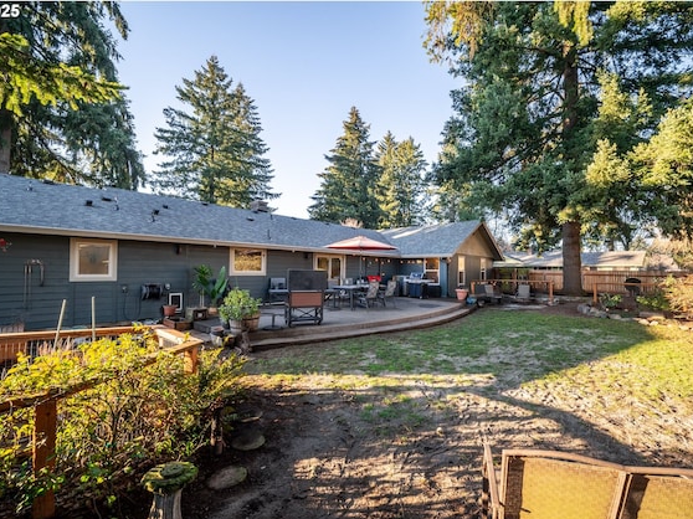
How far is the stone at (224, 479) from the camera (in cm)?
272.3
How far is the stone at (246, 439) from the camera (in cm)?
322.3
